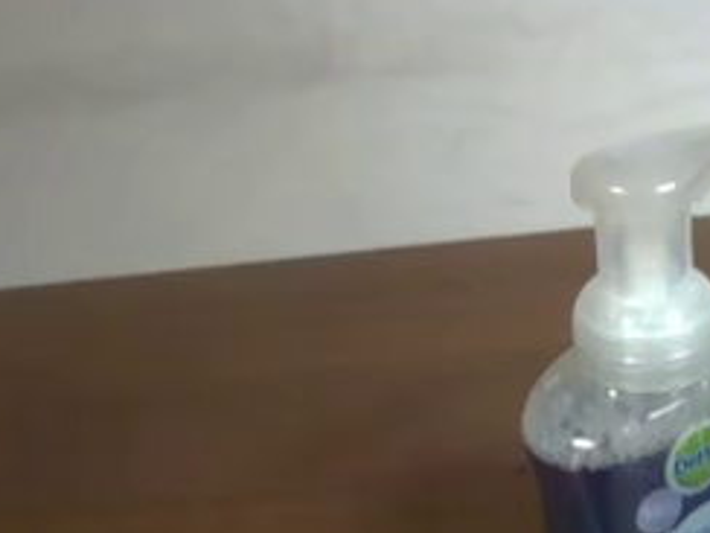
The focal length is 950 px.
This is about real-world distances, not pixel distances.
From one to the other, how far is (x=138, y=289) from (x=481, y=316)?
0.838ft

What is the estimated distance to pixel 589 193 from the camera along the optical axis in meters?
0.235

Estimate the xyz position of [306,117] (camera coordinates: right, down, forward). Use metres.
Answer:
(-0.027, -0.093, 0.625)

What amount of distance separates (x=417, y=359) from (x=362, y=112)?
0.186m

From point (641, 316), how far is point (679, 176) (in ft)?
0.125

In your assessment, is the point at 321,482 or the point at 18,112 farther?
the point at 18,112

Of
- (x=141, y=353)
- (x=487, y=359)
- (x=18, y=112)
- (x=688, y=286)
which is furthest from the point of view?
(x=18, y=112)

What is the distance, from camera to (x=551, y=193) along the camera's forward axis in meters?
0.615

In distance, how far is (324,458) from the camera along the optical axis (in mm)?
438

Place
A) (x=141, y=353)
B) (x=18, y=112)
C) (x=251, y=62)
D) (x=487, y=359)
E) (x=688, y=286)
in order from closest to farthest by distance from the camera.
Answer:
1. (x=688, y=286)
2. (x=487, y=359)
3. (x=141, y=353)
4. (x=251, y=62)
5. (x=18, y=112)

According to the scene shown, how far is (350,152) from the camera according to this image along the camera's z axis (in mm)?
630

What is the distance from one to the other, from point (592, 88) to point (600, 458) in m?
0.383

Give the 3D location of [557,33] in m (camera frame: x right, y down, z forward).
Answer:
(0.123, -0.140, 0.570)

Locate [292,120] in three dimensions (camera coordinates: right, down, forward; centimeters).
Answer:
(-3.7, -9.2, 62.8)

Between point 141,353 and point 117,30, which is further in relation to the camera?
point 117,30

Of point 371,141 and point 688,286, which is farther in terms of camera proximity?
point 371,141

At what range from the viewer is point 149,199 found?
2.205 ft

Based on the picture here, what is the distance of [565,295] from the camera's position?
1.756 feet

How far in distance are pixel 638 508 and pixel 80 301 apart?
0.494m

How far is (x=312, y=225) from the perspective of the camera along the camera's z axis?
2.157 feet

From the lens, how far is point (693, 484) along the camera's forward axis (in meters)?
0.251

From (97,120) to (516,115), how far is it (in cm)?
27.1

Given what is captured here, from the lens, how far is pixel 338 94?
2.015ft
